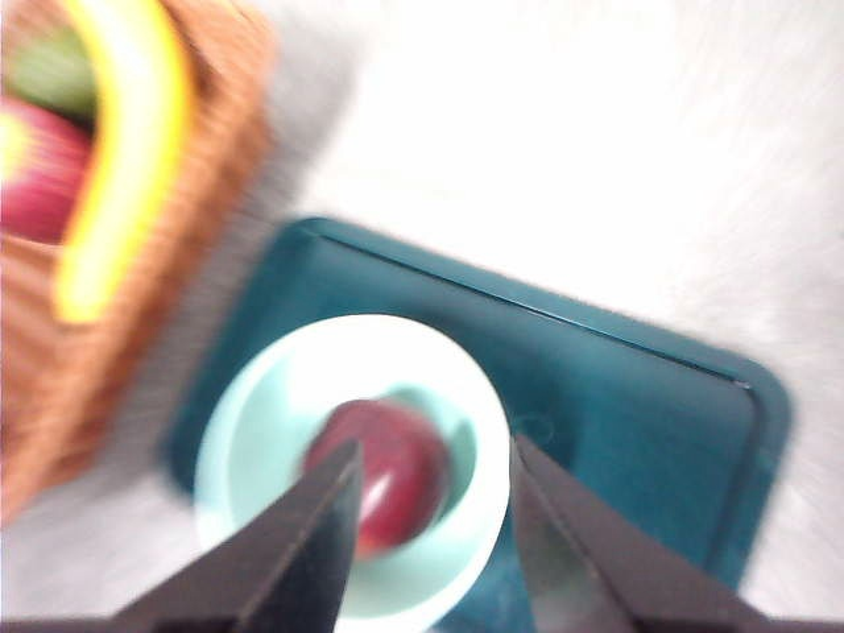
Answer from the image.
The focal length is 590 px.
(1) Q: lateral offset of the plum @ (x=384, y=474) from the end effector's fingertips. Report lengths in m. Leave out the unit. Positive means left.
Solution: +0.019
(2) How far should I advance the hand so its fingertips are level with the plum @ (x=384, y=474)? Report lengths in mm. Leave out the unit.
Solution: 84
